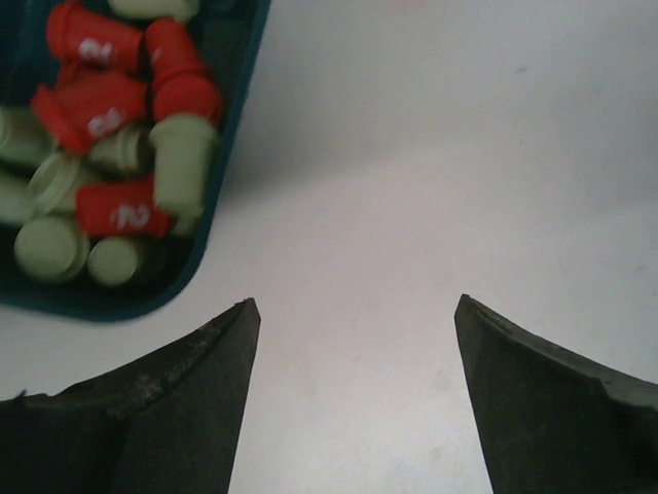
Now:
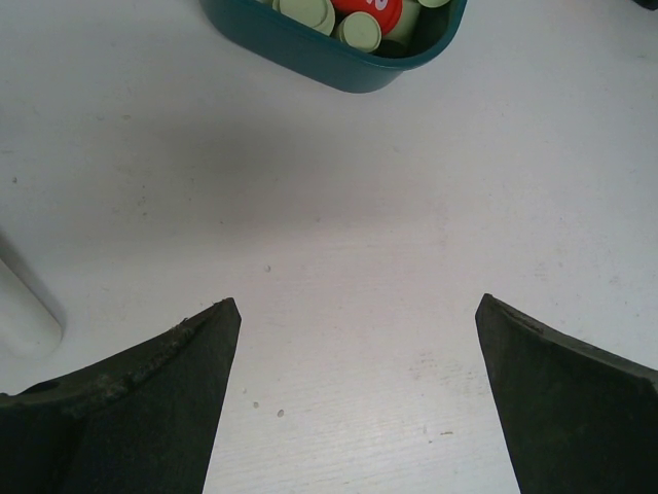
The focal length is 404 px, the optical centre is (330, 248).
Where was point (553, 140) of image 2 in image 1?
[423, 227]
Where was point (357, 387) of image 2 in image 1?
out of view
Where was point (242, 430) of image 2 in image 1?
out of view
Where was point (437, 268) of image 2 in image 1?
[312, 421]
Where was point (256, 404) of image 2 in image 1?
out of view
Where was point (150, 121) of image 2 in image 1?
out of view
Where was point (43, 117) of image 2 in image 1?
out of view
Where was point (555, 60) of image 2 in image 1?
[403, 127]
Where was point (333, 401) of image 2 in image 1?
out of view
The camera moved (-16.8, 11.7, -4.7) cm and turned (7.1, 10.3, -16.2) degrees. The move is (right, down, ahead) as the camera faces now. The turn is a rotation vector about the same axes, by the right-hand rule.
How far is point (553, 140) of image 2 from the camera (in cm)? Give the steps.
Match in image 1: (423, 227)
Lens distortion: small
Without the rotation = (423, 227) rotated by (-7.1, -10.3, 16.2) degrees = (345, 293)
Disparity in x = 345 - 553 = -208 px
Pixels from centre = 345 - 330 = 15 px
Depth = (focal length * move right - pixels from centre * move ahead) / disparity = (404 * (-16.8) - 15 * (-4.7)) / (-208) = (-6787.2 - (-70.5)) / (-208) = -6716.7 / (-208) = 32.3 cm
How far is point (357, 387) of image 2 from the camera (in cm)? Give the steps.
Match in image 1: out of view, so can't triangulate
Estimated depth ≈ 26.7 cm
